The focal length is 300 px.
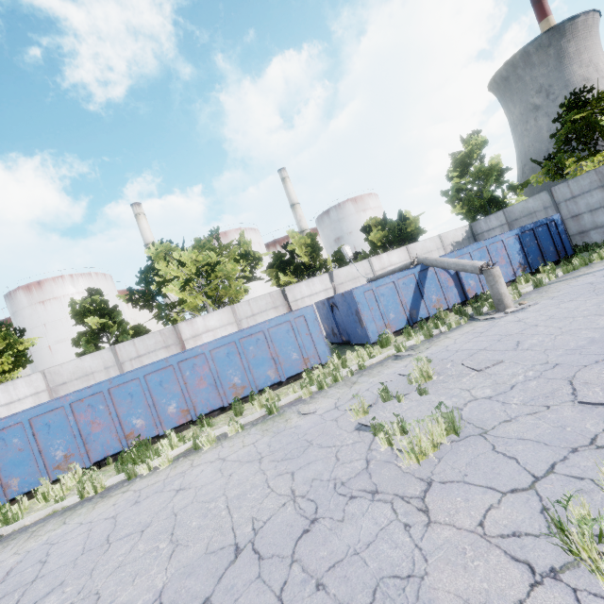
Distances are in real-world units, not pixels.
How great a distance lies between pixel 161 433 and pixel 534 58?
11199 centimetres

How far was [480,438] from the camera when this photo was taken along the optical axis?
3.92 m

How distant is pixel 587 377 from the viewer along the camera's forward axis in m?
4.41

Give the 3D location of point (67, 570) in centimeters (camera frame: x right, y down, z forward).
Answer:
(-337, 386, 434)

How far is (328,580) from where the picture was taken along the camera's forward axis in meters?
2.73

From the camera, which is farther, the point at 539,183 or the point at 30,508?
the point at 539,183

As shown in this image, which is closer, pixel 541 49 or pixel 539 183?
pixel 539 183

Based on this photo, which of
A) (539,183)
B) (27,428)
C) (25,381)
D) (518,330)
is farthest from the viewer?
(539,183)

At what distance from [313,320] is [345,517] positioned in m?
7.50

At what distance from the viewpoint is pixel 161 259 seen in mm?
18344

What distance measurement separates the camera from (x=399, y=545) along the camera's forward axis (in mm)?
2816

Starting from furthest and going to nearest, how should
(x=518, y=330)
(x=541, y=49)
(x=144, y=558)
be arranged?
(x=541, y=49) > (x=518, y=330) > (x=144, y=558)

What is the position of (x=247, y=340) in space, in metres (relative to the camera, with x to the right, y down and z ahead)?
(-1.81, 1.27, 10.05)

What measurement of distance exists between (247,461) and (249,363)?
14.5 ft

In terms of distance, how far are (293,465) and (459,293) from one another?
34.4 ft

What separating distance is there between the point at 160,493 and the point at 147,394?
12.9 ft

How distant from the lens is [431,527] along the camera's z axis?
9.48 ft

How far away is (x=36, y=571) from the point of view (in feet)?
15.1

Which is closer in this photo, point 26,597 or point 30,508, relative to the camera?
point 26,597

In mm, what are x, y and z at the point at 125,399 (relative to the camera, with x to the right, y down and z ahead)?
(-5214, 2878, 8898)

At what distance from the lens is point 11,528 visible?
6.43 meters

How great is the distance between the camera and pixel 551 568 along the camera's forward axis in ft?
7.20

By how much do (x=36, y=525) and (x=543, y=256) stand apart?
64.3ft
